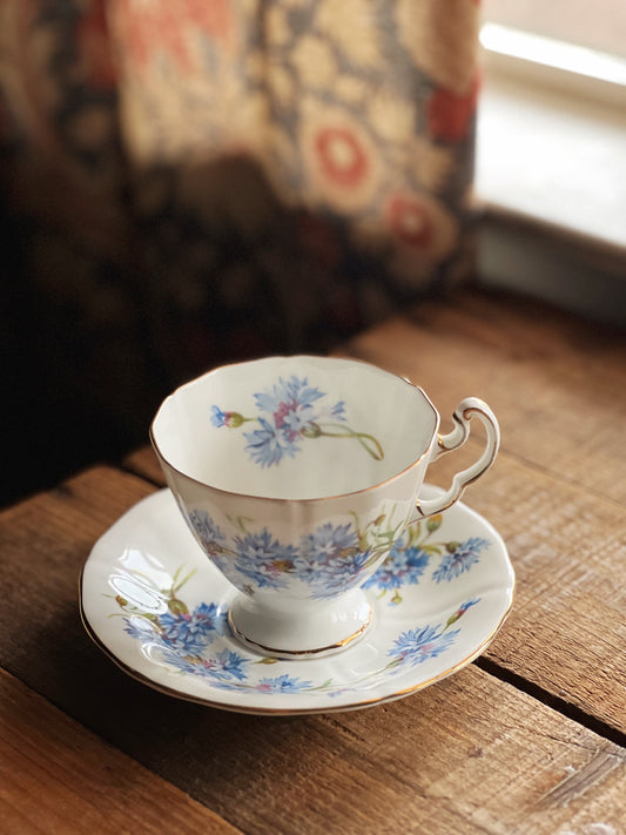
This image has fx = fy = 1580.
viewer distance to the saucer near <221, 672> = 48.3 cm
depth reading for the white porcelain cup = 55.4 cm
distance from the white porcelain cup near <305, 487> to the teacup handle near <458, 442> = 8.0 cm
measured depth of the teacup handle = 49.2 cm
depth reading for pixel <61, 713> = 48.5 cm
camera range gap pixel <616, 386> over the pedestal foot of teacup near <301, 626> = 16.4 cm
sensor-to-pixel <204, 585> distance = 52.5 cm
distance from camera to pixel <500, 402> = 65.3 cm
